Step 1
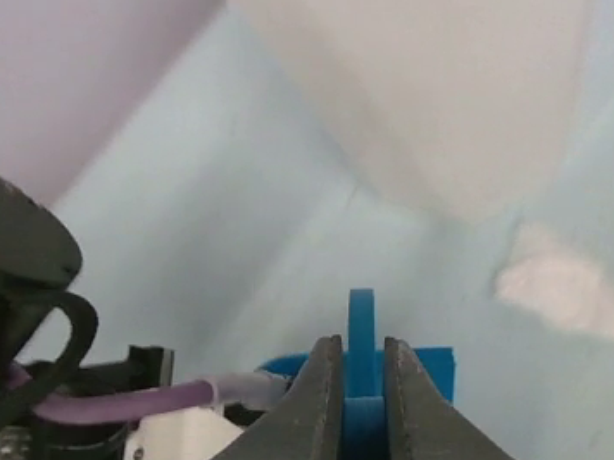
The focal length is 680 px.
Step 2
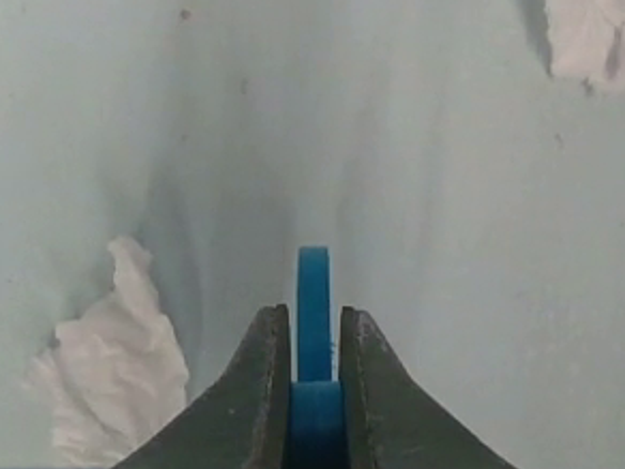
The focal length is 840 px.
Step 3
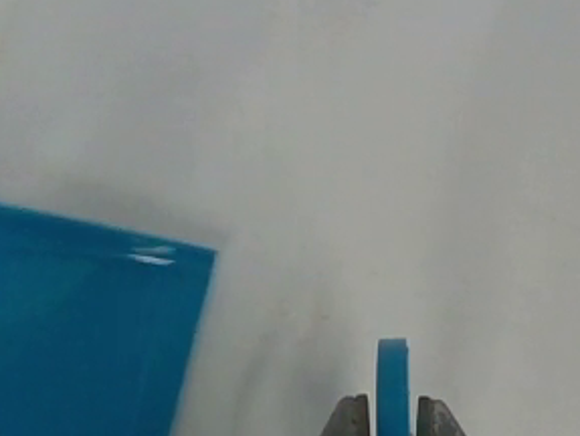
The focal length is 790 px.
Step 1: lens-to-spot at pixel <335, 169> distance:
0.526 metres
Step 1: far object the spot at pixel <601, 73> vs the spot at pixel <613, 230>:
The spot at pixel <601, 73>
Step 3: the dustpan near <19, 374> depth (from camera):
0.316 metres
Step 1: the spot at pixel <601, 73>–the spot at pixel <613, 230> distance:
0.134 metres
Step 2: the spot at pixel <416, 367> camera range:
0.283 metres
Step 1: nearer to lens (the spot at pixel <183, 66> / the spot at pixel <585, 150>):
The spot at pixel <585, 150>
